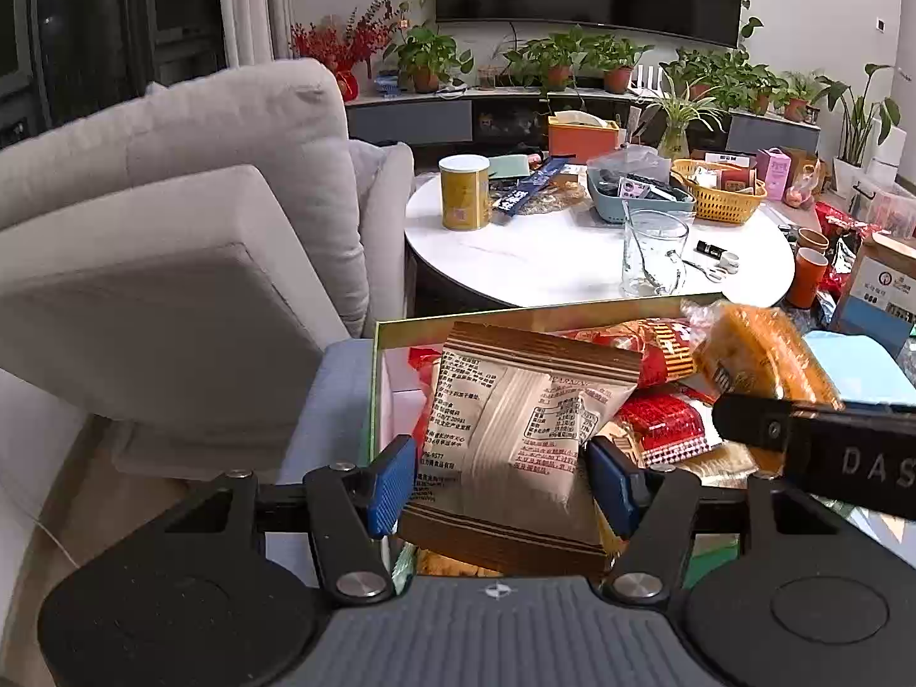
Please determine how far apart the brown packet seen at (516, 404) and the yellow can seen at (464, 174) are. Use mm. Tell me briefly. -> Just about 663 millimetres.
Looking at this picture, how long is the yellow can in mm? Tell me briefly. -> Around 133 millimetres long.
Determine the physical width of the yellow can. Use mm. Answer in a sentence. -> I'd estimate 77 millimetres.
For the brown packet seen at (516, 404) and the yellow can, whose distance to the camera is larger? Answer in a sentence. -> I'd go with the yellow can.
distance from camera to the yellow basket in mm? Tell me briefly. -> About 823 millimetres.
